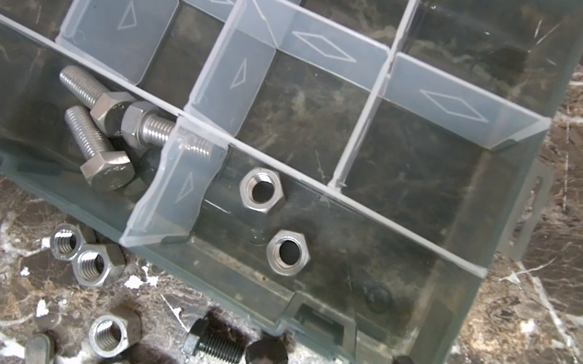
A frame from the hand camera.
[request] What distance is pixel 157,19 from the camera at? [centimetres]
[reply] about 21.0 cm
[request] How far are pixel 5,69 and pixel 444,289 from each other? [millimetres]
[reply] about 312 mm
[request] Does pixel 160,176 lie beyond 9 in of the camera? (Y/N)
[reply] N
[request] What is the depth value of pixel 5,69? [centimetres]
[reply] about 24.5 cm
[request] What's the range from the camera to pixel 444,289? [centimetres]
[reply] about 15.2 cm
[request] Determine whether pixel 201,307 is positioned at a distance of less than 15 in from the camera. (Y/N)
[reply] Y
